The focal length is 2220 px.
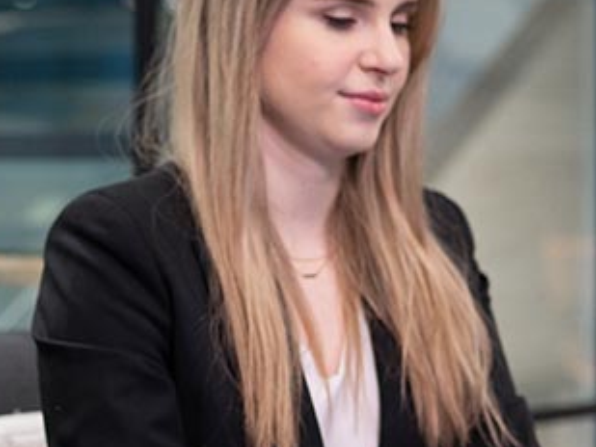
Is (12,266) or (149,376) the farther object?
(12,266)

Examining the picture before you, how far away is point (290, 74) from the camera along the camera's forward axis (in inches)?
85.3

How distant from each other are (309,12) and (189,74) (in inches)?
5.5

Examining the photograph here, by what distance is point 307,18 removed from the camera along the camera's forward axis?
2.19 metres

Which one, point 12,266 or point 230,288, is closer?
point 230,288

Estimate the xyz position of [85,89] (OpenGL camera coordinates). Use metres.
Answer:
(-0.35, 0.22, -3.70)

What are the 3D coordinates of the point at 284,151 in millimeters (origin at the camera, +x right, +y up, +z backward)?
(-14, 71, -2205)

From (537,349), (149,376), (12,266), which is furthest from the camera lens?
(537,349)

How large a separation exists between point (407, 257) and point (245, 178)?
0.63 feet

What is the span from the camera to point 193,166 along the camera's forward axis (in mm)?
2160

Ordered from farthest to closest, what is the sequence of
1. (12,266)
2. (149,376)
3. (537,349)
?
1. (537,349)
2. (12,266)
3. (149,376)

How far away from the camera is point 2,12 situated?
3.75 meters

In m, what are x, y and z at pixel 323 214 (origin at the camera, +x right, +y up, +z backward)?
(0.02, 0.01, -2.24)

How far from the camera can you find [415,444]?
2.19 meters

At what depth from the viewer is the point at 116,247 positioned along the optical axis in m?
2.09

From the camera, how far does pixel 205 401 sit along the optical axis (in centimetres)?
209

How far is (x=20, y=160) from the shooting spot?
3701 mm

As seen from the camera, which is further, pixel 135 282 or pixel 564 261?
pixel 564 261

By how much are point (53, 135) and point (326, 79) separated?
1.63 meters

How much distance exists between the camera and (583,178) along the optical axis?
15.6 ft

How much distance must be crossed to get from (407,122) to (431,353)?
0.24m

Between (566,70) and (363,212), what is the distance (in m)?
2.49

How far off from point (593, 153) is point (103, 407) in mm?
2842
